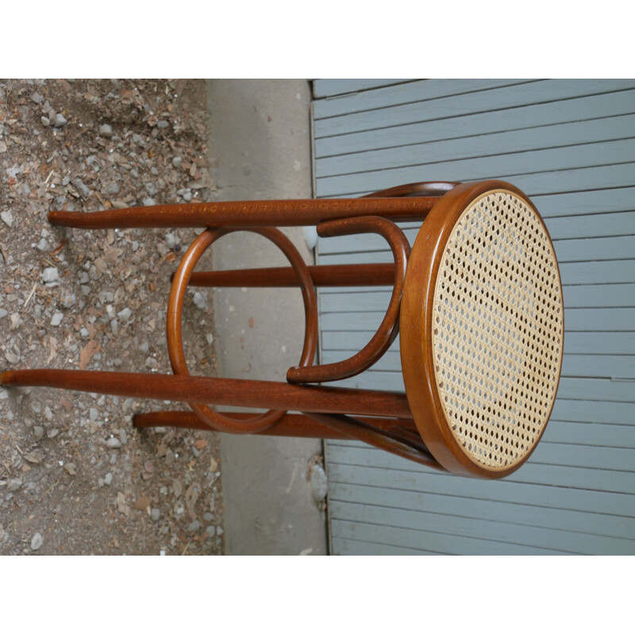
what is distance of the circular cane seat to the camera
I need it in m.
1.3 metres
